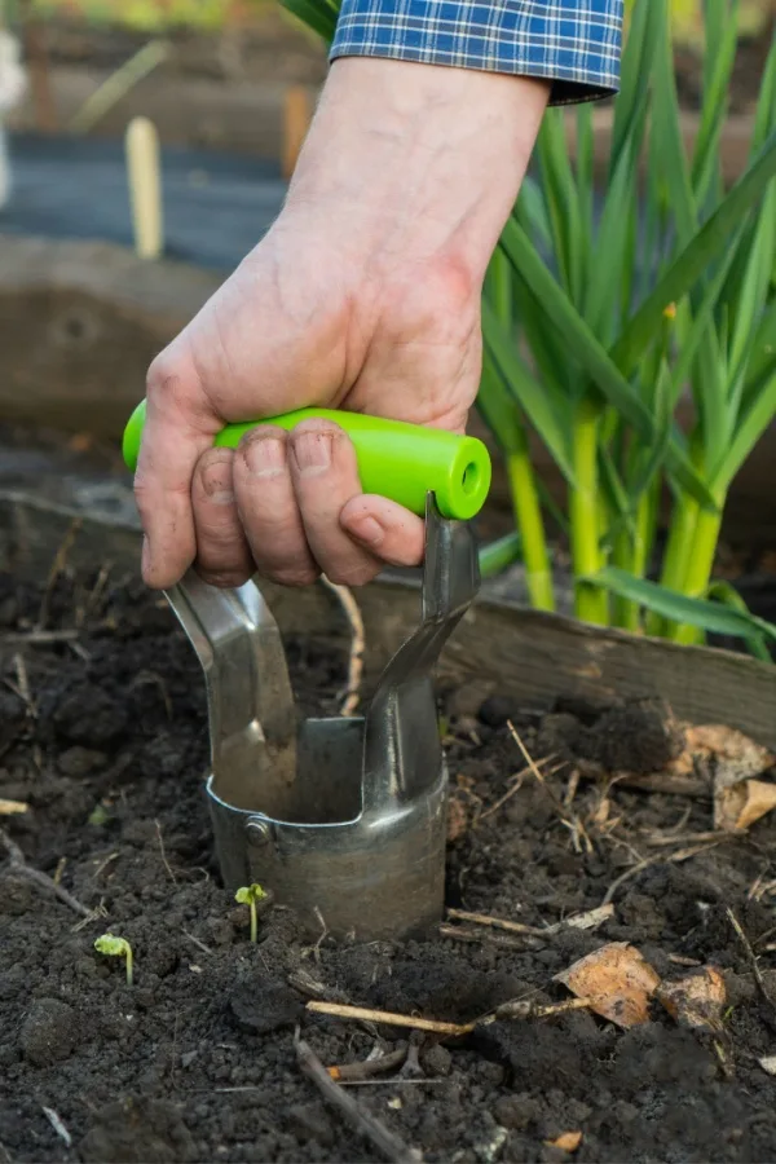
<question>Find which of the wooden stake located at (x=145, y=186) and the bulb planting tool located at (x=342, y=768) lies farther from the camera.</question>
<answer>the wooden stake</answer>
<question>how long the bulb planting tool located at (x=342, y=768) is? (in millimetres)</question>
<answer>Around 178 millimetres, longest side.</answer>
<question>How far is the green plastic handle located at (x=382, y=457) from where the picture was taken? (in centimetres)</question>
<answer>It's 65.6 centimetres away.</answer>
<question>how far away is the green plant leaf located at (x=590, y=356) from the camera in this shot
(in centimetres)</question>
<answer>76.4 centimetres.</answer>
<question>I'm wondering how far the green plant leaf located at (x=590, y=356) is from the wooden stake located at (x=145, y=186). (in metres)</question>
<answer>About 0.894 metres.</answer>
